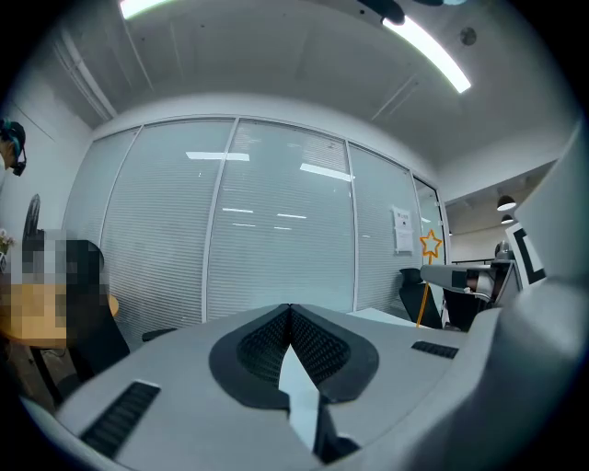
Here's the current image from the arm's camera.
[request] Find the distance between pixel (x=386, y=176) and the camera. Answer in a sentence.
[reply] The camera sees pixel (x=386, y=176) at a depth of 1.37 m.
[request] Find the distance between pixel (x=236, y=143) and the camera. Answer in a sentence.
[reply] The camera sees pixel (x=236, y=143) at a depth of 1.01 m.
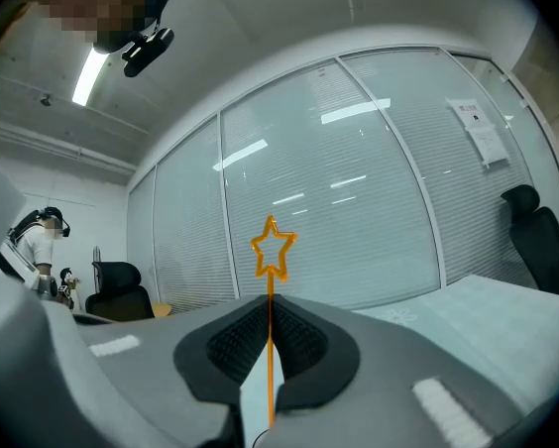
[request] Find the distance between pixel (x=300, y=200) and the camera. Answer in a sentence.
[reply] The camera sees pixel (x=300, y=200) at a depth of 0.80 m.
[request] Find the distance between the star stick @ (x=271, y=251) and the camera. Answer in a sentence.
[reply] The camera sees the star stick @ (x=271, y=251) at a depth of 0.83 m.
